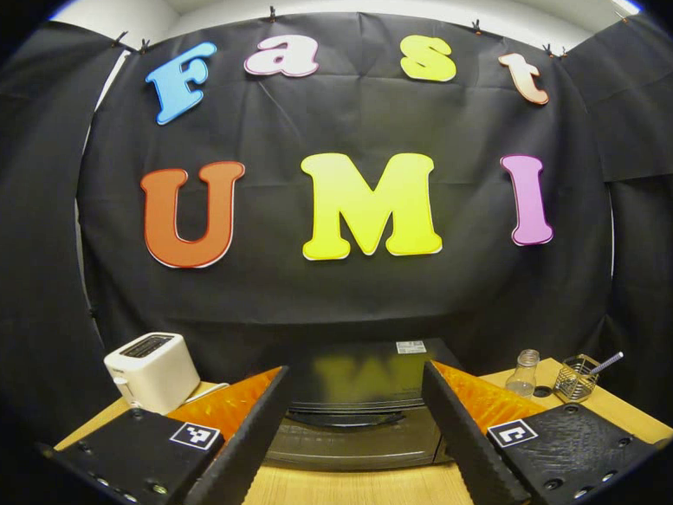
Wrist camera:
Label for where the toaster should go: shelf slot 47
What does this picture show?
It shows a fisheye view from a two-fingered gripper facing a wooden table with small kitchen items in front of a black curtain with colorful letters.
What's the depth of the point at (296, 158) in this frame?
about 0.635 m
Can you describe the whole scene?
A gripper with two orange-lined jaws reaches over a light wooden table with a dark oven-like appliance in the middle. A white toaster sits on the left, and a clear glass container and a small wire holder stand on the right. Behind them hangs a black curtain with large colorful letters on it.
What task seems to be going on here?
The open gripper is facing a dark oven-like appliance, but it isn't holding anything, so the exact task isn't clear.
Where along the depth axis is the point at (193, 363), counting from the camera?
about 0.609 m
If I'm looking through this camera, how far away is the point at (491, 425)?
about 0.068 m
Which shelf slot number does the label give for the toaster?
The label gives shelf slot 47.
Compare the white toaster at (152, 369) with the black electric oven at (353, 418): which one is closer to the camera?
the black electric oven
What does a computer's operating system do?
It manages the computer's hardware and lets other programs run on it.
